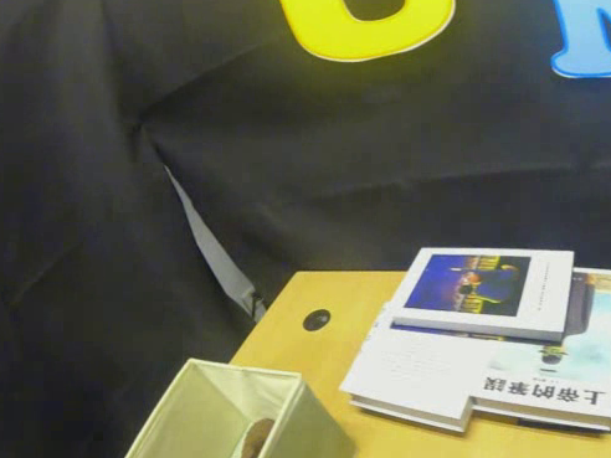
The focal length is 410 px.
**Question:** Next: the spot at column 411, row 122 or the spot at column 219, row 282, which is closer to the camera? Return JSON.
**Answer:** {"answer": "spot at column 411, row 122"}

**Question:** Find the depth of the spot at column 275, row 256. Use millimeters. Return JSON.
**Answer:** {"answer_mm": 1033}

**Question:** distance from the spot at column 411, row 122 to the spot at column 219, row 282 (millimeters)? Return JSON.
**Answer:** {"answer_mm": 747}

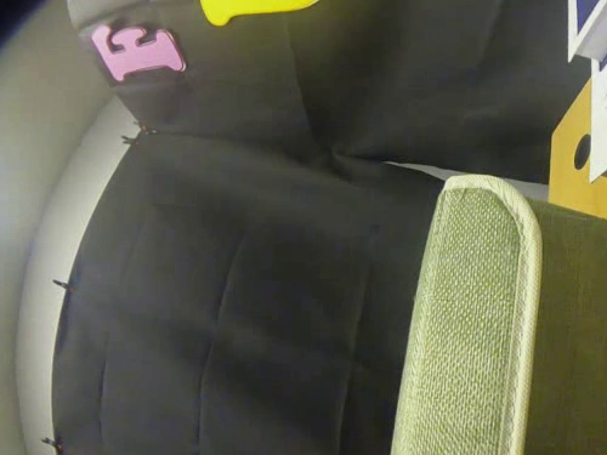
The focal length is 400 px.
**Question:** Next: the spot at column 583, row 148 or the spot at column 483, row 350, which is closer to the camera? Return JSON.
**Answer:** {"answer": "spot at column 483, row 350"}

**Question:** Find the depth of the spot at column 423, row 357. Use millimeters. Return JSON.
**Answer:** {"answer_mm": 142}

**Question:** distance from the spot at column 243, row 364 to the spot at column 483, row 350 (millimeters)? Return JSON.
**Answer:** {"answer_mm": 956}

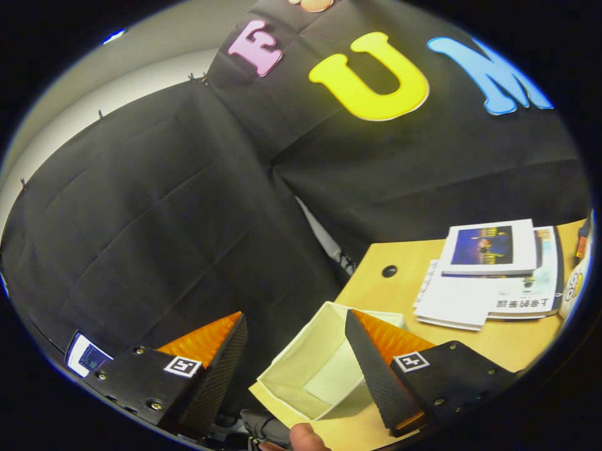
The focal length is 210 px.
**Question:** Find the depth of the spot at column 303, row 94. Use millimeters. Return JSON.
**Answer:** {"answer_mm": 613}

**Question:** distance from the spot at column 121, row 260 to the spot at column 275, row 331 (millimeters)? Return JSON.
**Answer:** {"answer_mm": 814}

